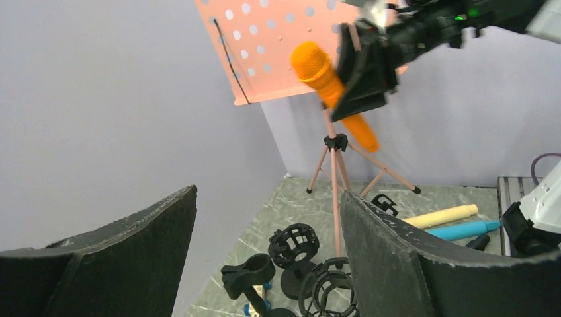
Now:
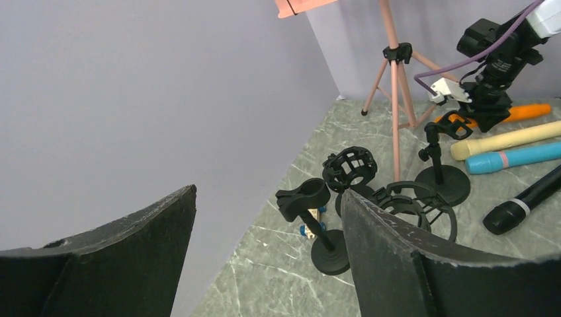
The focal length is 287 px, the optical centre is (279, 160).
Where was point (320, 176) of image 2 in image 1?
[266, 251]
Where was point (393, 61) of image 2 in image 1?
[332, 148]
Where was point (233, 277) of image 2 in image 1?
out of view
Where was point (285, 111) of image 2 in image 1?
[235, 186]
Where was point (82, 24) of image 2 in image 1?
[42, 93]
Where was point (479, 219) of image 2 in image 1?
hidden
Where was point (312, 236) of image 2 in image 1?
[256, 315]
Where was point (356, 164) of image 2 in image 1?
[300, 240]
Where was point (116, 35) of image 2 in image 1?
[76, 106]
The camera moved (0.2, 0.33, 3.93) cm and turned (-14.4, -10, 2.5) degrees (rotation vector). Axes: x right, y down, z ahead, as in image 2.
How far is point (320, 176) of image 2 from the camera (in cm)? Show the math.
Match in image 1: (266, 251)
Lens distortion: small
Corrected for the turn = (266, 251) rotated by (14.4, 10, -2.5) degrees = (318, 176)
Parallax in x = 318 - 320 = -2 px, too small to triangulate
Depth ≈ 85.9 cm
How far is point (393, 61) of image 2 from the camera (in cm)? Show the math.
Match in image 1: (332, 148)
Lens distortion: small
Corrected for the turn = (332, 148) rotated by (14.4, 10, -2.5) degrees = (388, 67)
Parallax in y = 67 - 61 = 6 px, too small to triangulate
Depth ≈ 62.2 cm
